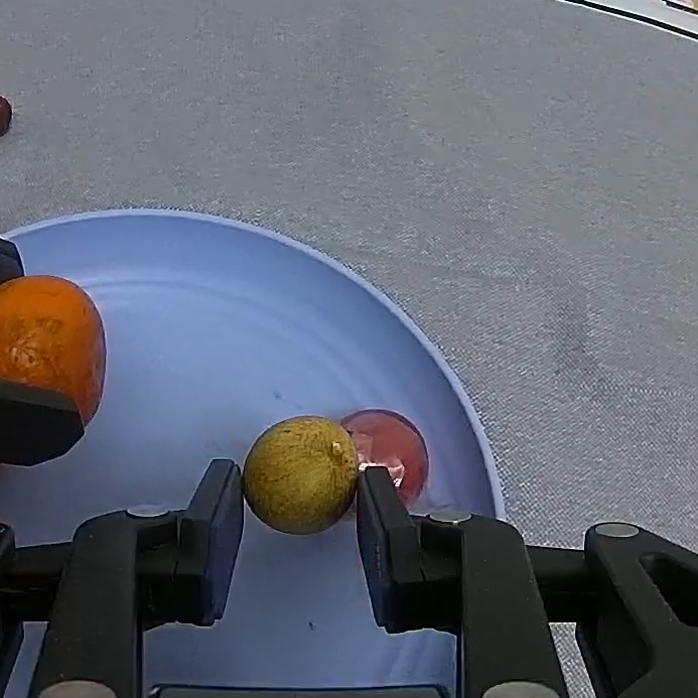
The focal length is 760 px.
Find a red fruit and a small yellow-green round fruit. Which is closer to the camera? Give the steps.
Red fruit: pixel (388, 441), depth ≈ 19.3 cm
Small yellow-green round fruit: pixel (298, 473), depth ≈ 14.2 cm
Comparison: 14.2 < 19.3
Closer: small yellow-green round fruit
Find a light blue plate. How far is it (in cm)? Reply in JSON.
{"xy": [232, 327], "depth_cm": 23.4}
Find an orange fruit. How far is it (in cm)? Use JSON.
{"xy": [35, 327], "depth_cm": 14.9}
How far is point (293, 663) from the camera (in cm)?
18.0
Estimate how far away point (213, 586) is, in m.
0.099
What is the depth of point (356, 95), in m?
0.313
